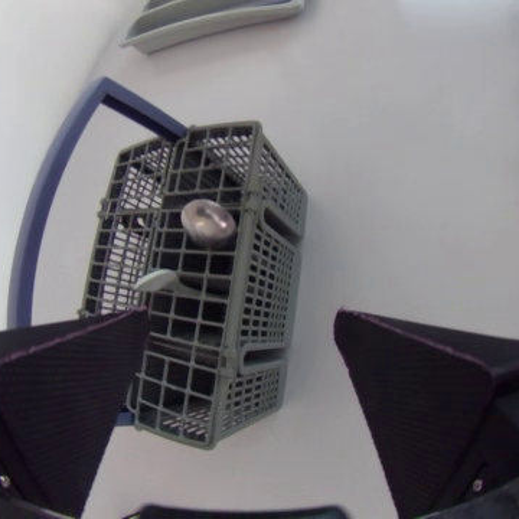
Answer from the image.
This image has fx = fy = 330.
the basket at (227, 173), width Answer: About 18.0 centimetres.
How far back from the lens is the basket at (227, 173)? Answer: About 22.2 centimetres.
